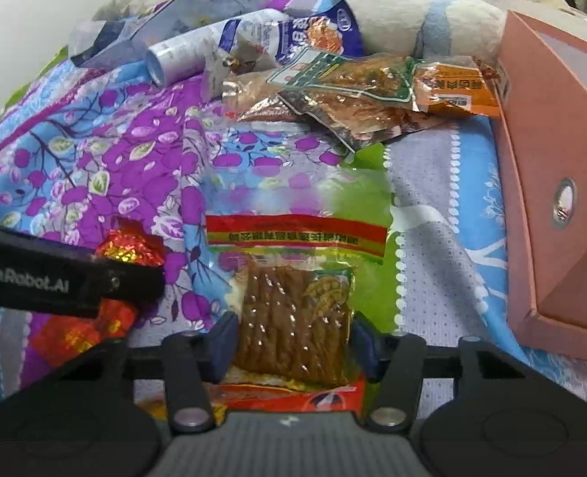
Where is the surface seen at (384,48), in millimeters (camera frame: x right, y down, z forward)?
(107, -225, 341)

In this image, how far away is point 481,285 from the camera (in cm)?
15.4

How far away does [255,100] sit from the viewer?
29.9 centimetres

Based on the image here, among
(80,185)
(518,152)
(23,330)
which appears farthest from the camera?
(80,185)

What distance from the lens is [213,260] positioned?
18.0 cm

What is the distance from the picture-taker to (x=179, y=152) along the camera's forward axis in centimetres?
25.0

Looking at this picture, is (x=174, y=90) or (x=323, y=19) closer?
(x=174, y=90)

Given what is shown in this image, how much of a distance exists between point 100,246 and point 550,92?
0.942ft

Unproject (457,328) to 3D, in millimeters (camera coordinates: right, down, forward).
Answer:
(89, 48, 161)

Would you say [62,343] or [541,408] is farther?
[62,343]

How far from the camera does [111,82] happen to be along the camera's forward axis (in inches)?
13.36

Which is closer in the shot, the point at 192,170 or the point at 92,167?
the point at 192,170

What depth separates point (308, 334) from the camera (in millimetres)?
132

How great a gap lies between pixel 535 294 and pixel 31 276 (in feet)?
0.689

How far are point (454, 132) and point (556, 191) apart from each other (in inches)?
6.07

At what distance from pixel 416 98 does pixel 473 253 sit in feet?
0.499

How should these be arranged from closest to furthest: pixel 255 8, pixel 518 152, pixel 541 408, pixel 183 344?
pixel 541 408
pixel 183 344
pixel 518 152
pixel 255 8

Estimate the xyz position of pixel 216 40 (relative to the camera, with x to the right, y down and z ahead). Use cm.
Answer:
(-9.5, -24.6, 35.8)

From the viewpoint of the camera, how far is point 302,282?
0.141 metres

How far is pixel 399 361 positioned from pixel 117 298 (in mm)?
120

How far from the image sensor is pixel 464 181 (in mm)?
230

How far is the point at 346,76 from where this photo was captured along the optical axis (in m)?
0.290

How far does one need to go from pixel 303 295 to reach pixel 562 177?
141mm
